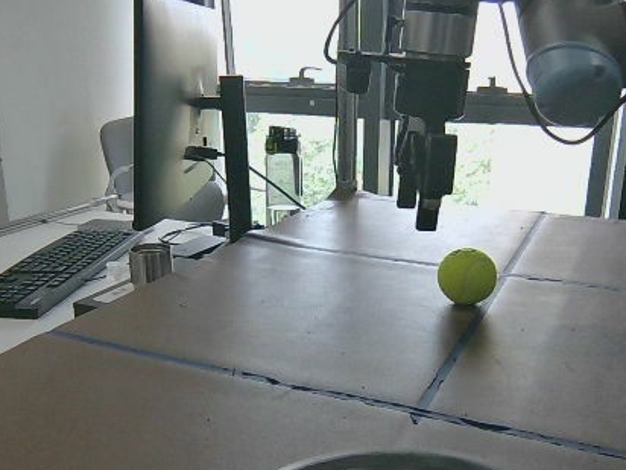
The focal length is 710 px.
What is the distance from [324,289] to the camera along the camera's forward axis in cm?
87.1

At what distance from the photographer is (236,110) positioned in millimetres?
1210

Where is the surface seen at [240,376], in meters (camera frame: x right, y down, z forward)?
(-0.066, 0.129, 0.640)

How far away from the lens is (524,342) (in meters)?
0.707

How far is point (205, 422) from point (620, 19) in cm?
51.1

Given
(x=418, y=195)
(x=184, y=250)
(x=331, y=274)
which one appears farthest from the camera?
(x=184, y=250)

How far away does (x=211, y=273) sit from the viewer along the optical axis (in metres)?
0.941

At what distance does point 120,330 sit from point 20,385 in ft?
0.442

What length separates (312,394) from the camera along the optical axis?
1.987 ft

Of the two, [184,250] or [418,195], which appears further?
[184,250]

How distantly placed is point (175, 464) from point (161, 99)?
0.671 m

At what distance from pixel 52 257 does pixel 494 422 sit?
953mm

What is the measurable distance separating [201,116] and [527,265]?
0.621 m

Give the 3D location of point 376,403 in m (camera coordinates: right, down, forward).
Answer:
(0.053, 0.143, 0.589)

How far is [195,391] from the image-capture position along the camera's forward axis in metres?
0.614

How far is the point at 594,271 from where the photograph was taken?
0.939 metres

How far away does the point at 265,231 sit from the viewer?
1.138 meters

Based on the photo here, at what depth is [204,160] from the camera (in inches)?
50.09

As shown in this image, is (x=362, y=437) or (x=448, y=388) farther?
(x=448, y=388)

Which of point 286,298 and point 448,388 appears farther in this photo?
point 286,298

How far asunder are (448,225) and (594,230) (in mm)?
240

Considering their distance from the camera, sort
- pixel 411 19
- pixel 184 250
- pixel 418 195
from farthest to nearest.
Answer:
pixel 184 250, pixel 418 195, pixel 411 19

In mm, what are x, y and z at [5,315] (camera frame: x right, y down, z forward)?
(-449, 119, 1051)
